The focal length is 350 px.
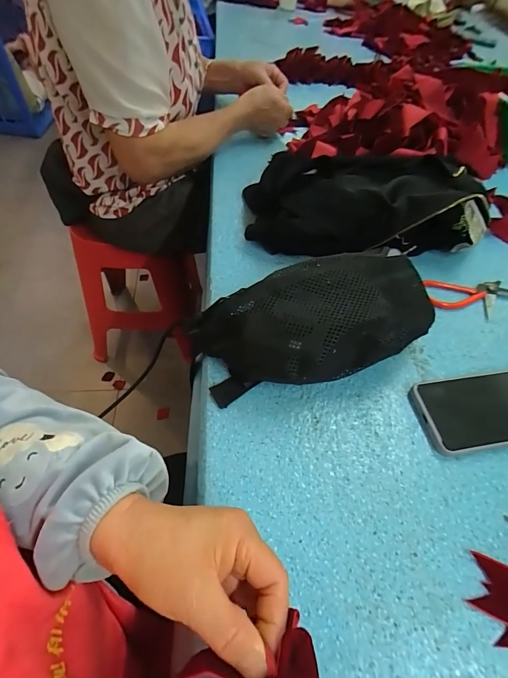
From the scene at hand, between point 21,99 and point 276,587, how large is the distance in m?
2.40

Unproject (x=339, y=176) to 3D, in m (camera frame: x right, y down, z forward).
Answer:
(0.119, -0.226, 0.480)

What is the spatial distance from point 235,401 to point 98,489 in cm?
15.8

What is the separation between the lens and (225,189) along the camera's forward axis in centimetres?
57.5

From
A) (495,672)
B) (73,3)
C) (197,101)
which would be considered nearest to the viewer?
(495,672)

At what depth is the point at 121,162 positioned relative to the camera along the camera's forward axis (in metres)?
0.57

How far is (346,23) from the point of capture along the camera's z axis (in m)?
1.15

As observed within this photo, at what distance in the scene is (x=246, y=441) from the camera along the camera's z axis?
0.33m

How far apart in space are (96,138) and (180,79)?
0.577ft

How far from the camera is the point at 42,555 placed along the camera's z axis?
0.21m

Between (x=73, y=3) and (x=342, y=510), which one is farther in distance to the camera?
(x=73, y=3)

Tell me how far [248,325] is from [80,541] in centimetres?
21.0

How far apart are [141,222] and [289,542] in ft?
2.40

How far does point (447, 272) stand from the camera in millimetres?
490

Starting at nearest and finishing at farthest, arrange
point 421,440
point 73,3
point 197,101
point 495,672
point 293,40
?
point 495,672 < point 421,440 < point 73,3 < point 197,101 < point 293,40

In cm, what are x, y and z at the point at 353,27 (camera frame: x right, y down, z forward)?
(33.0, -102.8, 114.2)

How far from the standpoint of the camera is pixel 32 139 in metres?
1.85

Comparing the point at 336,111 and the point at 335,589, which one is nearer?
the point at 335,589

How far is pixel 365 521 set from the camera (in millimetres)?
296

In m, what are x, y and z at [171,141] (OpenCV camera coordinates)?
(-0.126, -0.300, 0.527)

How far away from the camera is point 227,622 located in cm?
18.5

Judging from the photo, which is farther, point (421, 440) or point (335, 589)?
point (421, 440)

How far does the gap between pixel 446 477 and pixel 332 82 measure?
975 mm
